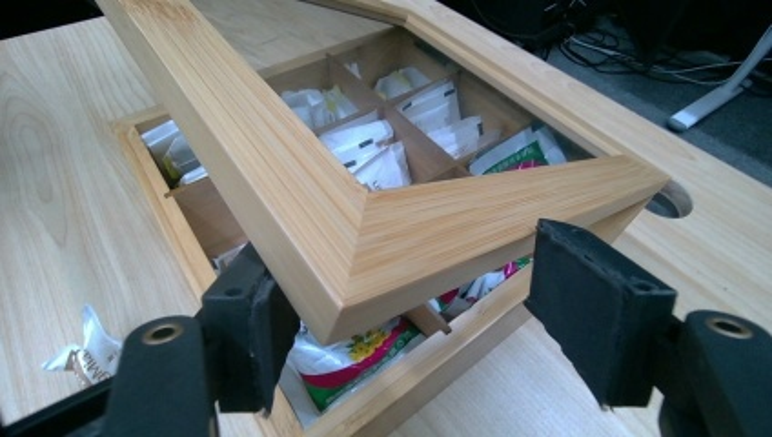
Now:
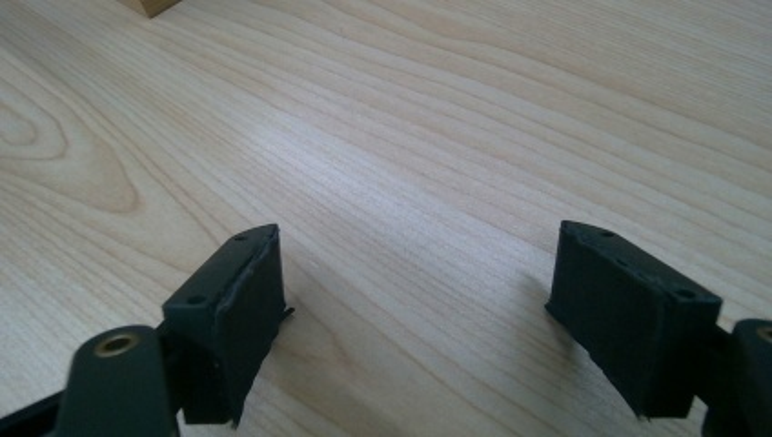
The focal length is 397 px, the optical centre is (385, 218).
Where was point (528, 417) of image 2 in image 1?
out of view
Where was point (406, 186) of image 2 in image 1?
out of view
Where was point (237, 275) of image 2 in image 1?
on the gripper
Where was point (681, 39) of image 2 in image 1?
out of view
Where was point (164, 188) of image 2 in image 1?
out of view
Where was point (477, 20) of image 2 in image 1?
out of view
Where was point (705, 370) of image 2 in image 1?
on the gripper
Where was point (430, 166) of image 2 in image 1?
out of view
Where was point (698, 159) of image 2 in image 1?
out of view
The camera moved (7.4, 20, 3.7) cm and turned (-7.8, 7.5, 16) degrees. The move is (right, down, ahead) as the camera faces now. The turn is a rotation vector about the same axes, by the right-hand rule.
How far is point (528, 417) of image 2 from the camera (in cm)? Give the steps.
In image 1: out of view, so can't triangulate
Estimated depth ~ 9.0 cm
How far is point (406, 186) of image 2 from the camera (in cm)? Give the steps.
In image 1: out of view, so can't triangulate
Estimated depth ~ 12.2 cm
